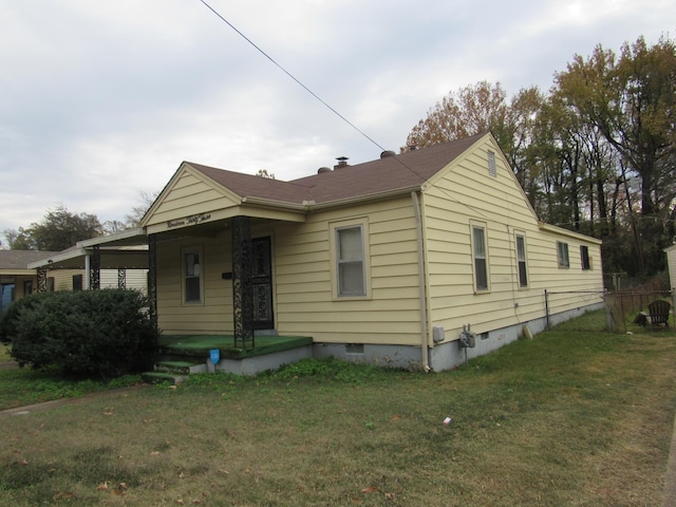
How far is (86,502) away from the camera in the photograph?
3.23 metres

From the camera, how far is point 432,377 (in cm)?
731

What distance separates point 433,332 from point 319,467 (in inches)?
164

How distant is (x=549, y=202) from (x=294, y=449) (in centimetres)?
3506

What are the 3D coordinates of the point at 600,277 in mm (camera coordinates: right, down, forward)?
(11333, 1026, 20422)

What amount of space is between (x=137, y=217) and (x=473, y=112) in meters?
36.4

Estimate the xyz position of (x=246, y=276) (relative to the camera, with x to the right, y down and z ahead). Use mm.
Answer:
(-1547, 384, 8008)

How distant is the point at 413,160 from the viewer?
9930mm

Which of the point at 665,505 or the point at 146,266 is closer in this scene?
the point at 665,505

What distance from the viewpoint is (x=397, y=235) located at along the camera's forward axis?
794 centimetres

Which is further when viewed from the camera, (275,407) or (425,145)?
(425,145)

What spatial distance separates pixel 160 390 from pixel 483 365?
537cm

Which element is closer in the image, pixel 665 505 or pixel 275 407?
pixel 665 505

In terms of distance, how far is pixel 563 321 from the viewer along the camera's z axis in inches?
569

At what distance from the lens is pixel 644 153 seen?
30.8m

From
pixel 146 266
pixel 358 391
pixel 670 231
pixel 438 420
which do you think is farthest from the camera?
pixel 670 231

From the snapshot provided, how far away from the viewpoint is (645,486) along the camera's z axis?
3.39m

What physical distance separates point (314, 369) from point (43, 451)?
4281 mm

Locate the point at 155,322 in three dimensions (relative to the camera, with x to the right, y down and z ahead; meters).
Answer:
(-3.68, 1.40, 9.56)

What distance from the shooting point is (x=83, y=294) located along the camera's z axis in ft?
28.3

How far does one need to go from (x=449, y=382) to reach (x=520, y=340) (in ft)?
16.2

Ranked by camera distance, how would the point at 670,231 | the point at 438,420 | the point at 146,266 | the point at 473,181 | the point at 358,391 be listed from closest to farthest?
the point at 438,420 < the point at 358,391 < the point at 473,181 < the point at 146,266 < the point at 670,231

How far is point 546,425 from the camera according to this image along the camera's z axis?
4.78m
